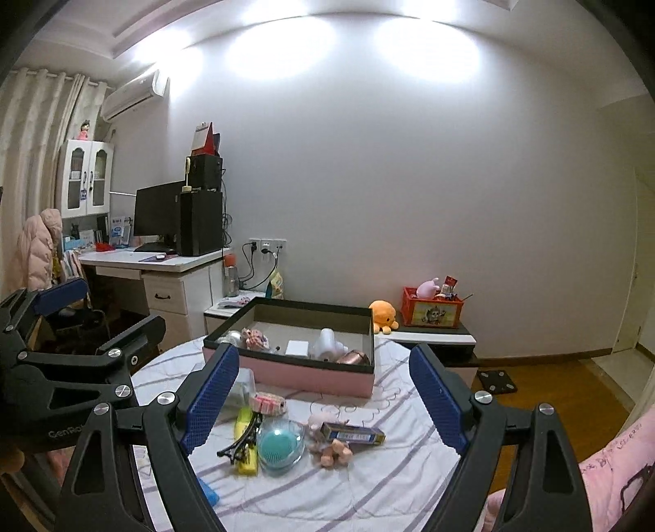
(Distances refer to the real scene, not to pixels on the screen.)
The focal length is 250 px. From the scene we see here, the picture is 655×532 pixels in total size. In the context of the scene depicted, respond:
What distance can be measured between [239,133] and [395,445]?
5.587ft

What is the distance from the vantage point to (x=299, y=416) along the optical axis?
0.989 feet

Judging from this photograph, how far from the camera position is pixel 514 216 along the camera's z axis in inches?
48.12

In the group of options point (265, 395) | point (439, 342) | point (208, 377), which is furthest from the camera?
point (439, 342)

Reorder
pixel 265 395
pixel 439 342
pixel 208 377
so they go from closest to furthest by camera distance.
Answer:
1. pixel 208 377
2. pixel 265 395
3. pixel 439 342

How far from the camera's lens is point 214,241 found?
1391 millimetres

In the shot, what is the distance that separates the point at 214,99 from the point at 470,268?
205.0 centimetres

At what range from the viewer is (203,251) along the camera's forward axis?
4.260 feet

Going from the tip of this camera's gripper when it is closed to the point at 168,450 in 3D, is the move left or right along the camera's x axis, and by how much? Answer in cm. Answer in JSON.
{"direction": "left", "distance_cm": 4.3}

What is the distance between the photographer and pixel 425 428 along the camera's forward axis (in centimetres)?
27.1

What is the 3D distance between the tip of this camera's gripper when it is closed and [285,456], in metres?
0.177

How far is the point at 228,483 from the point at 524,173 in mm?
1929

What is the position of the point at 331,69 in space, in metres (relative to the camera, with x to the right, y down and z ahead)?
(0.059, -1.320, 1.166)

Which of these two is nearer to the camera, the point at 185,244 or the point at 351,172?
the point at 185,244

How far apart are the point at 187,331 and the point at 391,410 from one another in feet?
3.724

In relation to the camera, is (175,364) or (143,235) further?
(143,235)

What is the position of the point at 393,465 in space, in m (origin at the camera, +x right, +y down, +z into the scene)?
(0.080, 0.207, 0.218)

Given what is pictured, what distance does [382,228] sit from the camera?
1383 millimetres

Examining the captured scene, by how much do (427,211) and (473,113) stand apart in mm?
761

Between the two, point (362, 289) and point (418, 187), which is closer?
point (418, 187)

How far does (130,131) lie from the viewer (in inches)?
57.37

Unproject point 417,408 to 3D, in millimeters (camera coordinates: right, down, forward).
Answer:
(137, 183, 311)

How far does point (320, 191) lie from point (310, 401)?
1252 mm

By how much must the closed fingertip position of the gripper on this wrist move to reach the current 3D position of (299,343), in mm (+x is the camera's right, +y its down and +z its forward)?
(-43, 77, 320)

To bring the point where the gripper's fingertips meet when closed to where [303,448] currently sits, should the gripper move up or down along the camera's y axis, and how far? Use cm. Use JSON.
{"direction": "down", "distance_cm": 15.7}

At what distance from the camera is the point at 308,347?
1.446ft

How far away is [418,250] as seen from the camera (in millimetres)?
1381
